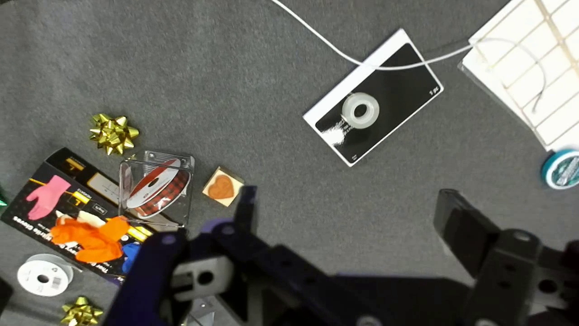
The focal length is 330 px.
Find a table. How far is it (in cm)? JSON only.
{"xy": [253, 99], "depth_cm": 51.7}
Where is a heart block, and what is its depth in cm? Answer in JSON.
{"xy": [222, 187], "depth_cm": 54.6}
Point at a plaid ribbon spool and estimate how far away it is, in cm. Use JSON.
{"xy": [163, 192], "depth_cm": 45.9}
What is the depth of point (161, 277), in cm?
9.0
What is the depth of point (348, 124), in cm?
53.3
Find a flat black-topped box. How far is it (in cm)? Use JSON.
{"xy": [389, 91], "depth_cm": 51.7}
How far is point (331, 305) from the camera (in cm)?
7.4
